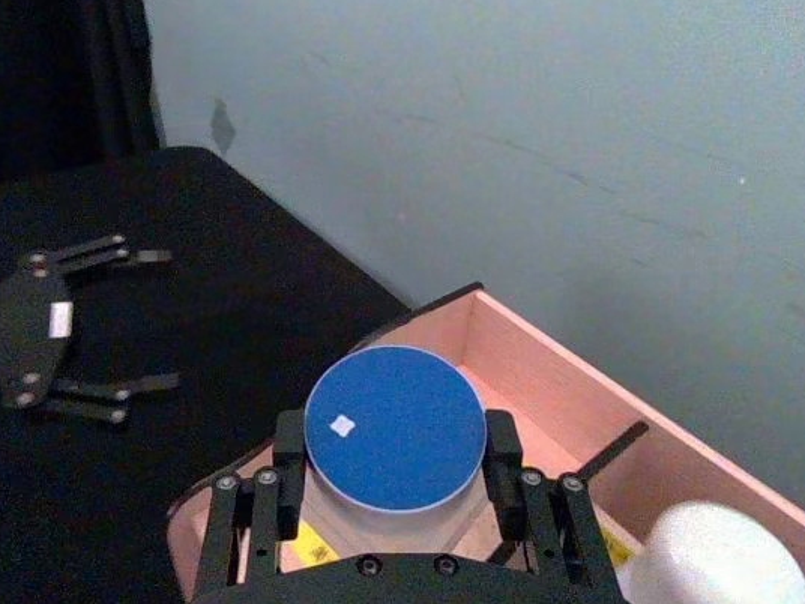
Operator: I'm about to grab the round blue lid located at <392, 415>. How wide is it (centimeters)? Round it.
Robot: 5 centimetres
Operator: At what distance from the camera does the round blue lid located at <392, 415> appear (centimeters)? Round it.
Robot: 15 centimetres
